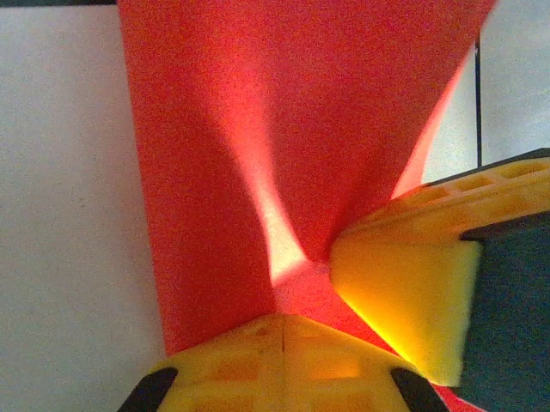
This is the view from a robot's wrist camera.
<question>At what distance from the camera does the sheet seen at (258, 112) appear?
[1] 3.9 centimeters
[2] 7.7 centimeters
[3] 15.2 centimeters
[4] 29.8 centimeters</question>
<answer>2</answer>
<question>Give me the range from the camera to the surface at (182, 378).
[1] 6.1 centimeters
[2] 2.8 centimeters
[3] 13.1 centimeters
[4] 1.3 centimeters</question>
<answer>1</answer>
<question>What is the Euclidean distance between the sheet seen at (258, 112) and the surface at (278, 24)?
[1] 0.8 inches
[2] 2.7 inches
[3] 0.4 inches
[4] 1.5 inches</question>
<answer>1</answer>
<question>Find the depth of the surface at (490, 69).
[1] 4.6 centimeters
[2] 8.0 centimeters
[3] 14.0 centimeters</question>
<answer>3</answer>
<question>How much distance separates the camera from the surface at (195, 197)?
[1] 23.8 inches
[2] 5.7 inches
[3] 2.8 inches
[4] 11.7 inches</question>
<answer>3</answer>
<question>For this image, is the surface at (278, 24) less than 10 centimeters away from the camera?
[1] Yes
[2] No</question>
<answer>1</answer>
